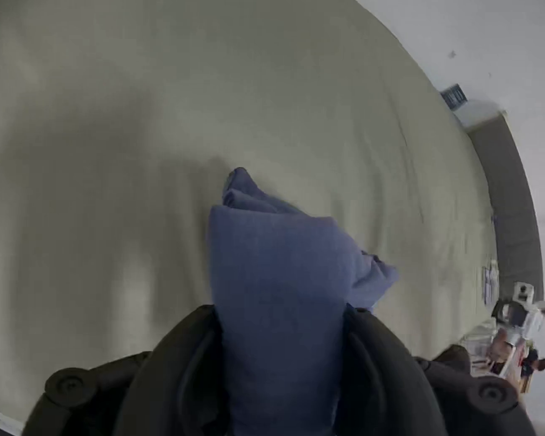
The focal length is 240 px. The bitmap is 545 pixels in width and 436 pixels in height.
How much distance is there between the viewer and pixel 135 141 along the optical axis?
160mm

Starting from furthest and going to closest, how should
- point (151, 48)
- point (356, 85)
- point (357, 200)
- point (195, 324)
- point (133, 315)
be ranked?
point (356, 85), point (357, 200), point (151, 48), point (133, 315), point (195, 324)

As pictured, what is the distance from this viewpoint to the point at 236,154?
20.6 centimetres

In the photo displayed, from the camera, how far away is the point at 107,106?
0.15m

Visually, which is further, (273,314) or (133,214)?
(133,214)

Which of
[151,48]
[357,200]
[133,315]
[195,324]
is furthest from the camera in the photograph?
[357,200]

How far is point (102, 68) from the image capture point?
0.14m

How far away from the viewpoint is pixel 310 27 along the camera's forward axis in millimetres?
329

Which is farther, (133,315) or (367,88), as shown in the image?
(367,88)

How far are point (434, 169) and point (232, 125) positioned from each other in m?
0.53

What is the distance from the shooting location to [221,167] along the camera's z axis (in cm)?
19.6

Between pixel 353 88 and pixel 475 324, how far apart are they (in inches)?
37.16

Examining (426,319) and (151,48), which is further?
(426,319)

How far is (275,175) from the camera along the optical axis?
0.737 ft

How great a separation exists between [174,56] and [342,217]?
0.823ft

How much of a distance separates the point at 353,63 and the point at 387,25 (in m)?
0.74

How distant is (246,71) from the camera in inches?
9.01

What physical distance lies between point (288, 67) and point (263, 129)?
0.12 m

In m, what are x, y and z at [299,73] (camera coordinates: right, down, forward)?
(0.035, -0.192, 0.277)

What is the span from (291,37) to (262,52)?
0.284 ft

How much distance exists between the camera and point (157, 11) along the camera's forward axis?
0.582ft

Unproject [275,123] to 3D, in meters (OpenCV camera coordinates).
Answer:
(0.002, -0.100, 0.237)

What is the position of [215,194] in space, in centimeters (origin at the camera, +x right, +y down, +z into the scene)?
(-4.6, -1.9, 19.0)
